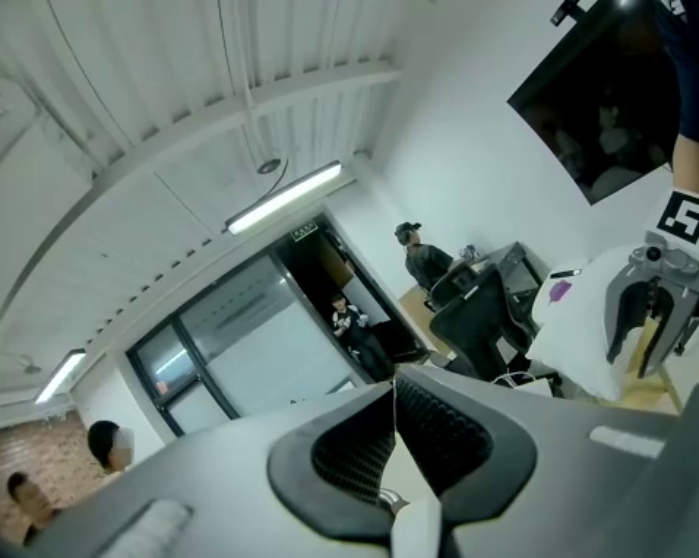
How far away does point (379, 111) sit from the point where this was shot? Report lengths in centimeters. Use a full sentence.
Point (379, 111) lies at roughly 207 cm from the camera.

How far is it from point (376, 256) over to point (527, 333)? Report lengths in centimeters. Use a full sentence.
As the crow flies, point (376, 256) to point (527, 333) is 205 cm.

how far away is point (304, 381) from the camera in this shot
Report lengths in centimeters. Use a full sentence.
The distance between the camera and point (304, 381) comes out to 279 cm.

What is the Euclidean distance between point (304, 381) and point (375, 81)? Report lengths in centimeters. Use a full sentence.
Measured in 3D, the distance from point (304, 381) to point (375, 81) is 339 cm.

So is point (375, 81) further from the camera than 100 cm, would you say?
Yes

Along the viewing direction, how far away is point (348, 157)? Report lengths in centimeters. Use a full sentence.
Along the camera's viewing axis, point (348, 157) is 277 cm out.

